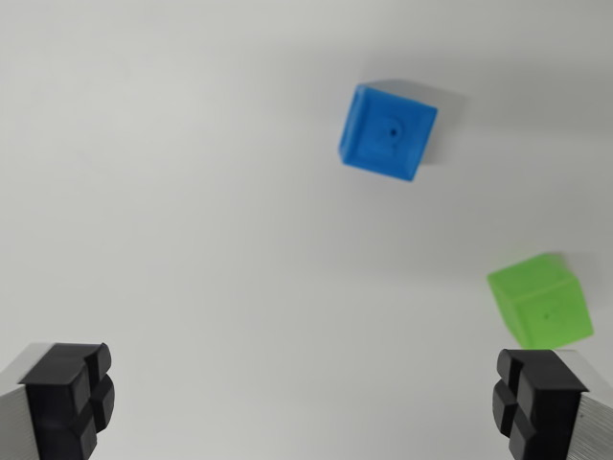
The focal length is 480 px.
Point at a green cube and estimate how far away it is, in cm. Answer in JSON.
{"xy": [541, 301], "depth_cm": 37.5}
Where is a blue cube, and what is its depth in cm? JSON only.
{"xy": [387, 130], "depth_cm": 34.3}
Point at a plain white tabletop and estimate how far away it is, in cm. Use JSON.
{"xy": [192, 192], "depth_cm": 40.8}
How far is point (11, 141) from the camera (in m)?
0.396
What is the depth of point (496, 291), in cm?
41.0
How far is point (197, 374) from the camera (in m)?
0.461
